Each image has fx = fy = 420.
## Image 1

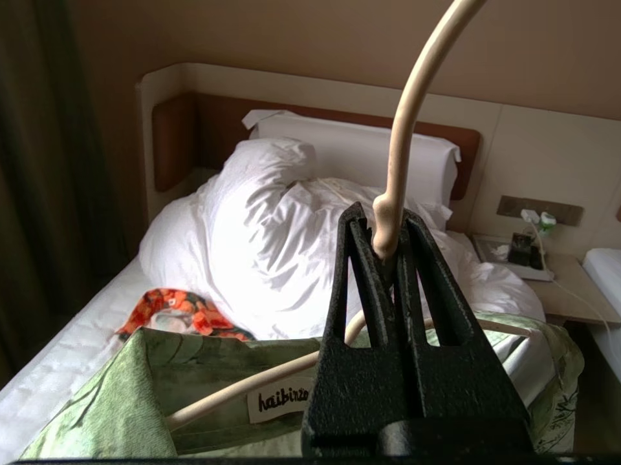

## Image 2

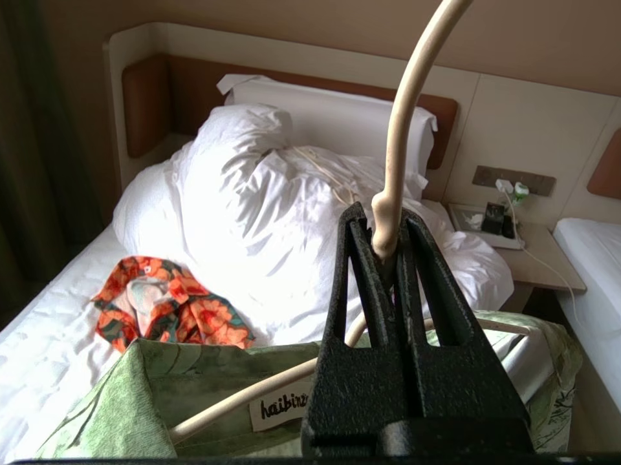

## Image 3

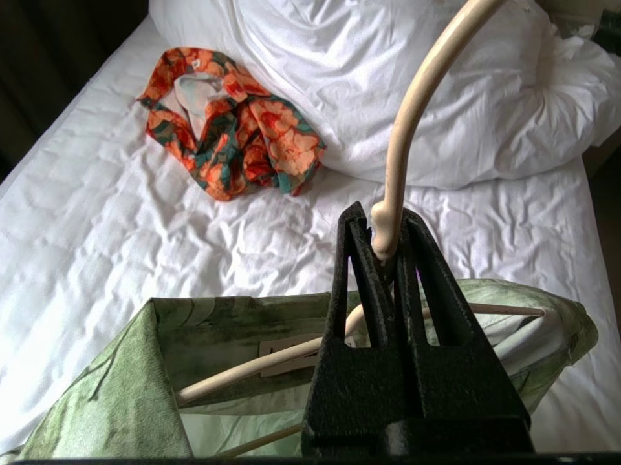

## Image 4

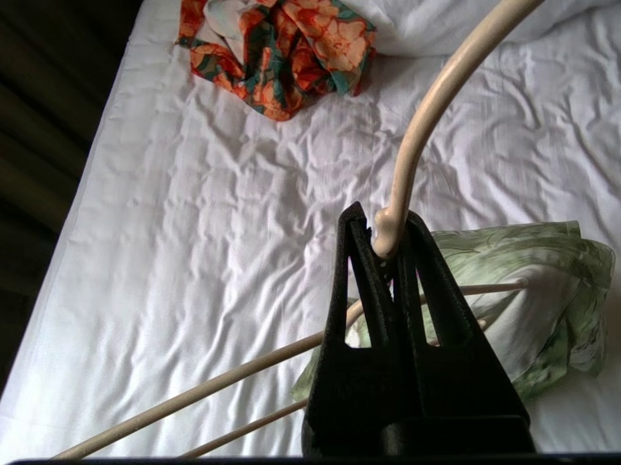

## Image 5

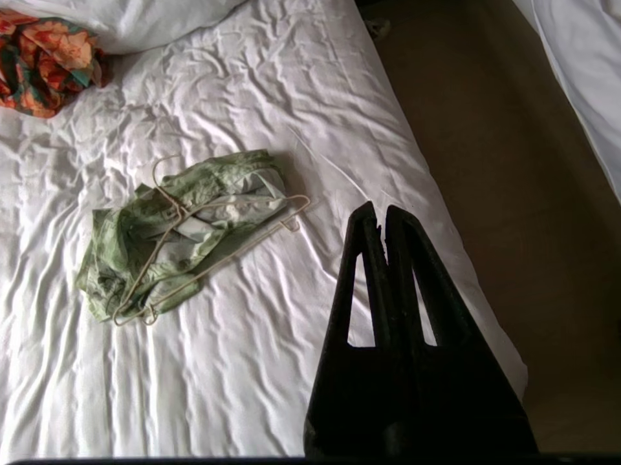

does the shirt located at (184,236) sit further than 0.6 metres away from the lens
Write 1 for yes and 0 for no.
1
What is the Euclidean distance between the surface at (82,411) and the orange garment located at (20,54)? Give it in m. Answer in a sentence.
I'd say 0.8 metres.
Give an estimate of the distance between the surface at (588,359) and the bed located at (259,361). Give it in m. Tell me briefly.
Close to 1.0 metres.
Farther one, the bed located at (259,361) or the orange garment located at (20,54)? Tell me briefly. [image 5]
The orange garment, I'd say.
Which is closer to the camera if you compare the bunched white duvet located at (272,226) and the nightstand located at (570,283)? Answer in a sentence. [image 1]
I'd say the bunched white duvet.
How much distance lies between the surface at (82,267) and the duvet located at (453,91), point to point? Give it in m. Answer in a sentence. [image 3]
It's about 0.7 metres.
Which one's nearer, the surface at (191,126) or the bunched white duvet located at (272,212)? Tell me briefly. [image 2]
Closer: the bunched white duvet located at (272,212)
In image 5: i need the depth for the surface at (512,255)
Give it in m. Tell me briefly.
Around 1.3 metres.
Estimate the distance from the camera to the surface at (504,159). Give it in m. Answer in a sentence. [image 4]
The camera is 0.6 metres from the surface at (504,159).
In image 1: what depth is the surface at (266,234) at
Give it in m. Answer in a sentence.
It's roughly 1.0 metres from the lens.
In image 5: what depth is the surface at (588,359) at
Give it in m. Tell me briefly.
Somewhere near 1.1 metres.
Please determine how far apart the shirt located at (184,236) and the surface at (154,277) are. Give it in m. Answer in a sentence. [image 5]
It comes to 0.1 metres.
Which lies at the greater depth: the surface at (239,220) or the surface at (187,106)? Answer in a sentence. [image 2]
That would be the surface at (187,106).
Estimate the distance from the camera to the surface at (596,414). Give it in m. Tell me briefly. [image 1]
1.6 metres, roughly.
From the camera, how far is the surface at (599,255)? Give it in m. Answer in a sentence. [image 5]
It's 1.2 metres away.
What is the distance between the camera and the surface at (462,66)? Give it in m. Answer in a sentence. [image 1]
I'd estimate 1.5 metres.
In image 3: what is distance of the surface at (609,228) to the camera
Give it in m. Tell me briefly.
1.6 metres from the camera.
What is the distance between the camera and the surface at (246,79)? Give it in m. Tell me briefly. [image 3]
Estimated at 0.9 metres.
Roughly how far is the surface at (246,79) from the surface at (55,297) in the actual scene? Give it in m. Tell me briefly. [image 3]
Best guess: 0.5 metres.
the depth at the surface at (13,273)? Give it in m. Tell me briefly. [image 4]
About 1.4 metres from the camera.
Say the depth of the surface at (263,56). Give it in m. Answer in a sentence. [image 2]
The camera is 1.5 metres from the surface at (263,56).
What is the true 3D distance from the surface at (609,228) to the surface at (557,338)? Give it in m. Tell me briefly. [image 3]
Looks like 1.8 metres.
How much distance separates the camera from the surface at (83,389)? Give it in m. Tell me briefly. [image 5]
Roughly 0.7 metres from the viewpoint.
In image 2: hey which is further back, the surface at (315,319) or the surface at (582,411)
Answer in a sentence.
The surface at (582,411) lies farther out.
